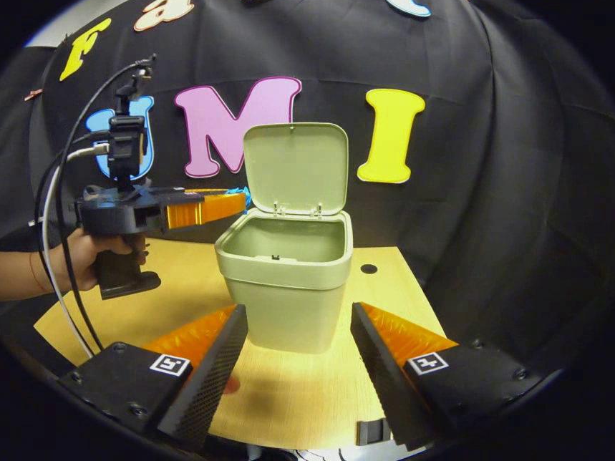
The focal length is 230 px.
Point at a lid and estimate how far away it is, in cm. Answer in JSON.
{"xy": [294, 150], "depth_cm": 39.7}
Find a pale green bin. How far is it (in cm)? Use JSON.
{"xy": [285, 247], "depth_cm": 51.8}
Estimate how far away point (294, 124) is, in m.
0.368
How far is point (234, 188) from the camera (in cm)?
66.5
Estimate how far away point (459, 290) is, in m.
0.604
